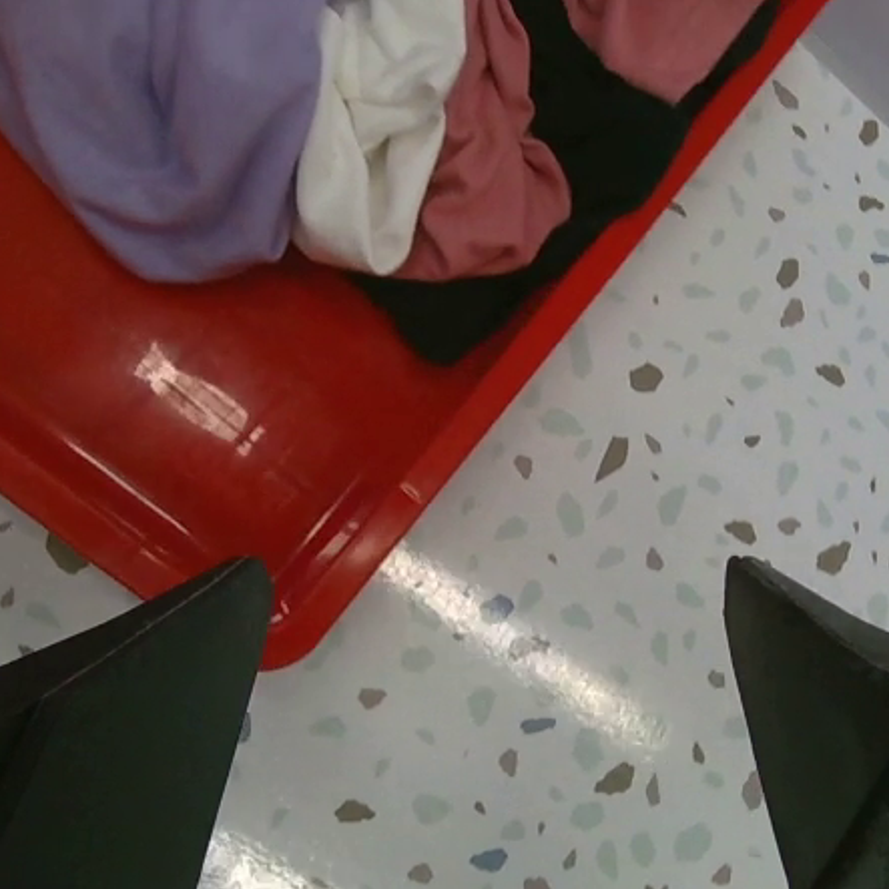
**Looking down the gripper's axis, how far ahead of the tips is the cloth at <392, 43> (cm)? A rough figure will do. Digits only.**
22

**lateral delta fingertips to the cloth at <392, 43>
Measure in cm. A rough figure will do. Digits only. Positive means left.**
4

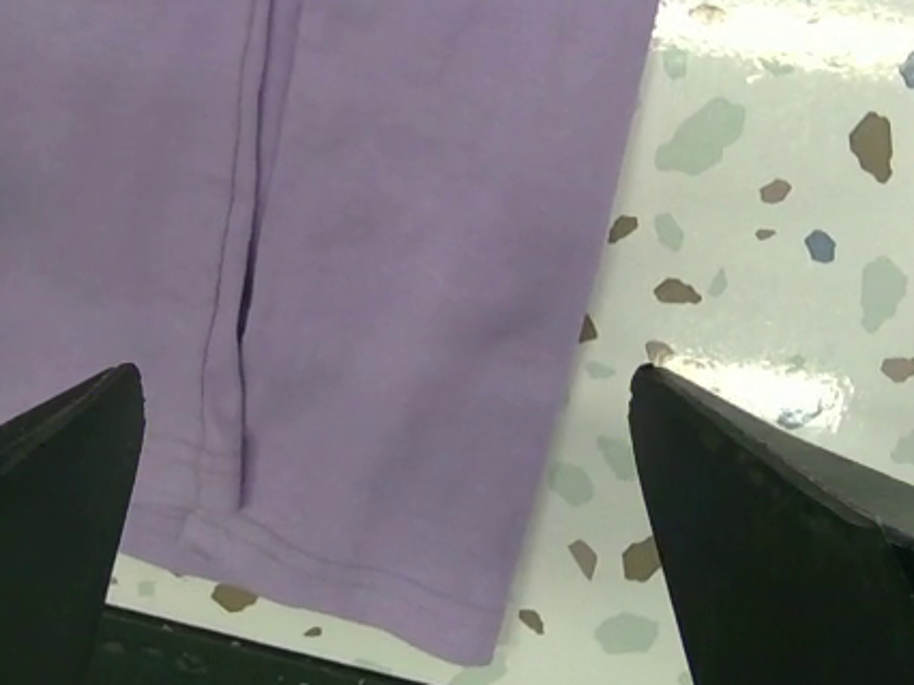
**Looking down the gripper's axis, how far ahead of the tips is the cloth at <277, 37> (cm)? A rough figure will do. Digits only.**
14

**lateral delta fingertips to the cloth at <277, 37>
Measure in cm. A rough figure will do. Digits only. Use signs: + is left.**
3

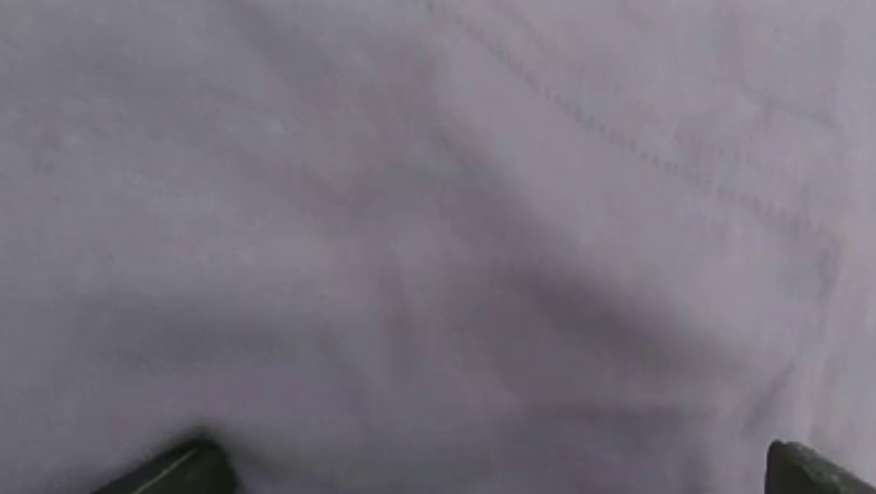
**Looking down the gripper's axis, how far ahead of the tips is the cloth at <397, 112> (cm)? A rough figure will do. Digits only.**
4

